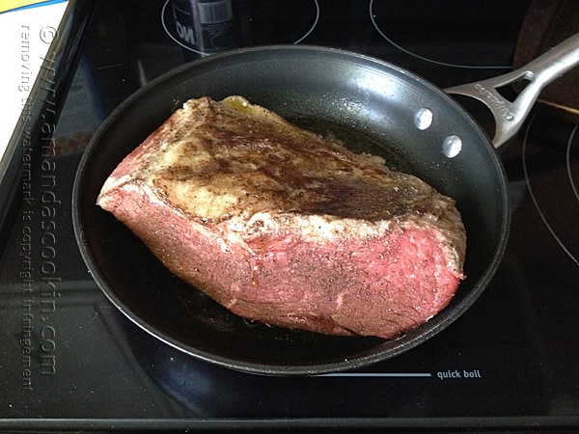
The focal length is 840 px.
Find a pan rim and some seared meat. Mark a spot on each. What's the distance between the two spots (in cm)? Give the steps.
Pan rim: pixel (276, 366), depth ≈ 49.9 cm
Seared meat: pixel (289, 221), depth ≈ 53.1 cm
Offset in the image plane ≈ 8.6 cm
Depth offset = 53.1 - 49.9 = 3.2 cm
Distance = √(offset in the image plane² + depth offset²) = √(8.6² + 3.2²) = 9.2 cm
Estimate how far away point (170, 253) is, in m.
0.571
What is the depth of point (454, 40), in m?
0.741
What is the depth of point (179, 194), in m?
0.547
